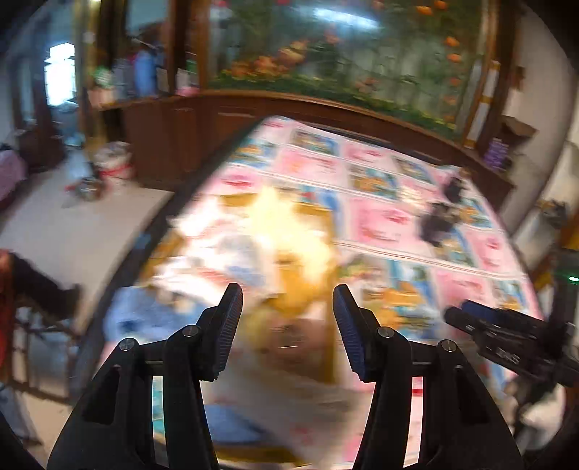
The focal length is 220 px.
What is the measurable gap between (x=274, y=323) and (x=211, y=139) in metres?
1.496

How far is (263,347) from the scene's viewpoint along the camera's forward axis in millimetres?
167

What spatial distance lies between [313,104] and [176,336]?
4.436ft

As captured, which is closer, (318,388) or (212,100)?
(318,388)

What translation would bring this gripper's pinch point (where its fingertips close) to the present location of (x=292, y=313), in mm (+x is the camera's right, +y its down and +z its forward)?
(5, 36, 68)

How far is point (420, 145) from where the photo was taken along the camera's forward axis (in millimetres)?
1174

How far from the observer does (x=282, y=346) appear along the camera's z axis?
17.6 cm

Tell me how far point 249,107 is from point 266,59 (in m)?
0.333

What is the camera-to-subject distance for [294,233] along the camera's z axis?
0.242 metres

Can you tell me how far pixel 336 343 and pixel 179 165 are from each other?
1614 millimetres

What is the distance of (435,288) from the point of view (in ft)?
0.903

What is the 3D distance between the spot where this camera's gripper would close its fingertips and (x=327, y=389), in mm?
83

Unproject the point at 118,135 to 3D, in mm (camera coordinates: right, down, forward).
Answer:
(-1455, -879, 1369)

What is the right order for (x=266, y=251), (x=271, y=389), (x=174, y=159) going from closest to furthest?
(x=271, y=389) < (x=266, y=251) < (x=174, y=159)

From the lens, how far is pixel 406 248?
326 mm

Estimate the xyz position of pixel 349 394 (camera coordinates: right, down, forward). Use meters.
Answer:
(0.045, 0.114, 0.127)

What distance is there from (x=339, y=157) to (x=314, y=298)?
0.417 meters

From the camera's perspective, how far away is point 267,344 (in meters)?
0.172

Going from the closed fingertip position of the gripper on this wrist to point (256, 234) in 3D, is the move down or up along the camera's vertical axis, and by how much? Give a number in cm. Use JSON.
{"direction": "up", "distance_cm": 3.8}

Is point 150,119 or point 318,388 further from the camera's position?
point 150,119

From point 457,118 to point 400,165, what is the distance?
1134 millimetres

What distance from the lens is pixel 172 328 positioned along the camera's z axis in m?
0.155

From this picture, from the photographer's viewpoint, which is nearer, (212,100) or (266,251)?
(266,251)

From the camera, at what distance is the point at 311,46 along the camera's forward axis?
93.2 cm

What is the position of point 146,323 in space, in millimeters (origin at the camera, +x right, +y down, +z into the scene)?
(-113, 70, 144)

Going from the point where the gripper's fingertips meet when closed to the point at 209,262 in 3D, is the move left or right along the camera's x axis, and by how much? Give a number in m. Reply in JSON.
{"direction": "left", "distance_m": 0.067}

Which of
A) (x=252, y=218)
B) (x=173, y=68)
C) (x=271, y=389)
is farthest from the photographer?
(x=173, y=68)
